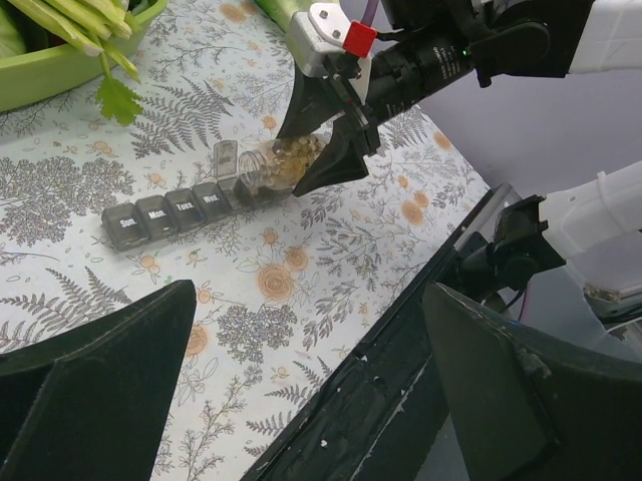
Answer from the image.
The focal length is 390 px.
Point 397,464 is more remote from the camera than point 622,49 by 9.9cm.
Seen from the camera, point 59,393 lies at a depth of 7.1cm.
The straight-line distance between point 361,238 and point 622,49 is 30.5cm.
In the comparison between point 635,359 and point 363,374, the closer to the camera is point 363,374.
